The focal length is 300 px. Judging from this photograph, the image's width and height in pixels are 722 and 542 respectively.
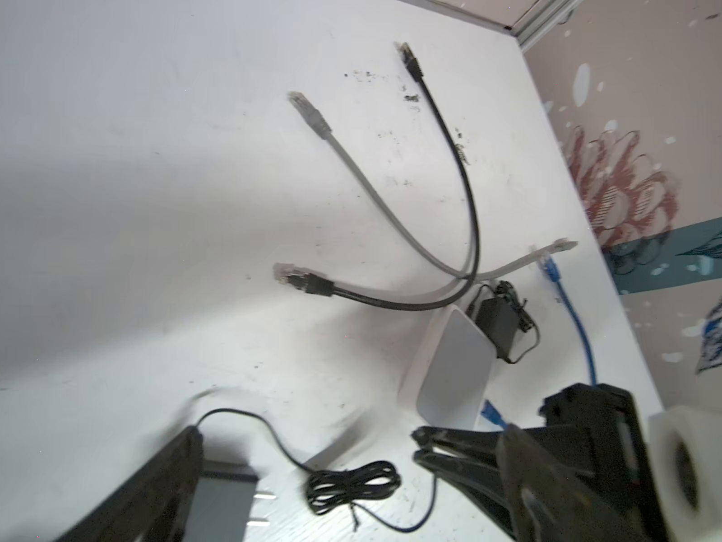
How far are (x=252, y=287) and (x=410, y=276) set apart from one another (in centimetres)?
15.3

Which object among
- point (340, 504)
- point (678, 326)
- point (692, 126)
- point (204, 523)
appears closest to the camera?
point (204, 523)

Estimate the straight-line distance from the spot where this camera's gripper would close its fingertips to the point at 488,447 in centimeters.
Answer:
9.7

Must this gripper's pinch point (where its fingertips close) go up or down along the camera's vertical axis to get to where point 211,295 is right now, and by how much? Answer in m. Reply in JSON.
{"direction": "up", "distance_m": 0.033}

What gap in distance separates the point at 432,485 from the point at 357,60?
400mm

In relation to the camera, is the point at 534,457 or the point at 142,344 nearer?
the point at 534,457

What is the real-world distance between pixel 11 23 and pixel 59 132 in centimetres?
7.3

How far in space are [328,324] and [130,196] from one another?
16.1 cm

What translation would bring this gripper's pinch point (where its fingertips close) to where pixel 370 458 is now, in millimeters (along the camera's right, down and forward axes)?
(12, 86, 145)

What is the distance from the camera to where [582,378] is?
41.5 centimetres

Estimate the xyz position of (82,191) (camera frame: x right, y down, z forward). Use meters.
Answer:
(-0.173, -0.046, 0.180)

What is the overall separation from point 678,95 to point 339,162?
55.6cm

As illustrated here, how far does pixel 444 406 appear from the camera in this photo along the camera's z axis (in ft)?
0.854

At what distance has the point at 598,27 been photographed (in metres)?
0.529

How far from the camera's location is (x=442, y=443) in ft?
0.533

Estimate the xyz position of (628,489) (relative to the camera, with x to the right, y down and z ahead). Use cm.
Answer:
(11.9, 9.1, 14.3)

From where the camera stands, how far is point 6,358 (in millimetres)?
149

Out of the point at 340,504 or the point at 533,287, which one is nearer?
the point at 340,504

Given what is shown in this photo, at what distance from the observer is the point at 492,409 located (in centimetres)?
30.0

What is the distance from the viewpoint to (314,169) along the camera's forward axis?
273 mm

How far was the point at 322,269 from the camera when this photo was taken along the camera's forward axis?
0.835ft

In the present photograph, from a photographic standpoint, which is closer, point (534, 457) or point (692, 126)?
point (534, 457)

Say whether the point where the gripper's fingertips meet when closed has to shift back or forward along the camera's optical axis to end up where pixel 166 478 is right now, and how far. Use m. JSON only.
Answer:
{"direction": "back", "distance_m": 0.018}

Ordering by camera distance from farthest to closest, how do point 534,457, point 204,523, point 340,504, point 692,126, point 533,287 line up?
point 692,126, point 533,287, point 340,504, point 204,523, point 534,457

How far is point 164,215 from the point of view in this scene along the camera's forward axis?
201mm

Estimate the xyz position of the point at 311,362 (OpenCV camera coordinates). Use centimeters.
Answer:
(-3.8, 6.4, 23.2)

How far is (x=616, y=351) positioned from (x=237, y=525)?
1.795 ft
